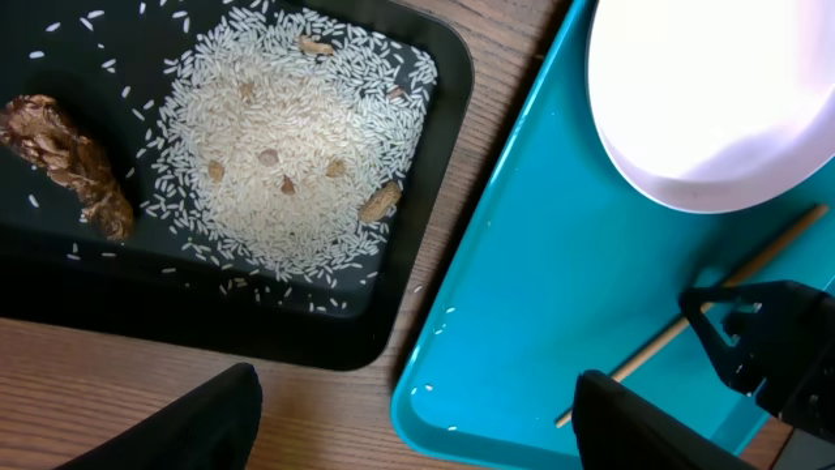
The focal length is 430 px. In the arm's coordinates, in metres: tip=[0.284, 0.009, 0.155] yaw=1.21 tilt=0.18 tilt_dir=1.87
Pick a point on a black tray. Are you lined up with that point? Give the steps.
Black tray: pixel (97, 294)
Going straight down, the gripper lands at: (377, 202)
Error right in the picture ≈ -0.157 m
Error up in the picture ≈ -0.048 m
Picture right, in the arm's axes = (cos(yaw), sin(yaw)) = (cos(1.21), sin(1.21)) = (0.353, 0.936)
Picture up, in the arm's axes = (-sin(yaw), cos(yaw)) = (-0.936, 0.353)
Move = error right * picture right + error up * picture up = -0.157 * (0.353, 0.936) + (-0.048) * (-0.936, 0.353) = (-0.010, -0.164) m
Target = tip + move = (0.284, 0.009) + (-0.010, -0.164) = (0.274, -0.155) m
Distance to move = sqrt((-0.010)^2 + (-0.164)^2) = 0.164 m
Lined up (within 0.02 m)? 0.164 >= 0.02, so no
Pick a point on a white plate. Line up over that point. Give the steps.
White plate: pixel (711, 69)
Going straight down, the gripper lands at: (377, 202)
Error right in the picture ≈ 0.193 m
Error up in the picture ≈ 0.074 m
Picture right, in the arm's axes = (cos(yaw), sin(yaw)) = (cos(1.21), sin(1.21)) = (0.353, 0.936)
Picture up, in the arm's axes = (-sin(yaw), cos(yaw)) = (-0.936, 0.353)
Move = error right * picture right + error up * picture up = 0.193 * (0.353, 0.936) + 0.074 * (-0.936, 0.353) = (-0.001, 0.207) m
Target = tip + move = (0.284, 0.009) + (-0.001, 0.207) = (0.283, 0.216) m
Distance to move = sqrt((-0.001)^2 + 0.207^2) = 0.207 m
Lined up before the move (within 0.02 m)? 0.207 >= 0.02, so no
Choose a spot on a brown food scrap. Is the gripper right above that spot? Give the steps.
Brown food scrap: pixel (42, 136)
Going straight down, the gripper lands at: (377, 202)
Error right in the picture ≈ -0.151 m
Error up in the picture ≈ 0.040 m
Picture right, in the arm's axes = (cos(yaw), sin(yaw)) = (cos(1.21), sin(1.21)) = (0.353, 0.936)
Picture up, in the arm's axes = (-sin(yaw), cos(yaw)) = (-0.936, 0.353)
Move = error right * picture right + error up * picture up = -0.151 * (0.353, 0.936) + 0.040 * (-0.936, 0.353) = (-0.091, -0.127) m
Target = tip + move = (0.284, 0.009) + (-0.091, -0.127) = (0.193, -0.118) m
Distance to move = sqrt((-0.091)^2 + (-0.127)^2) = 0.156 m
Lined up (within 0.02 m)? 0.156 >= 0.02, so no
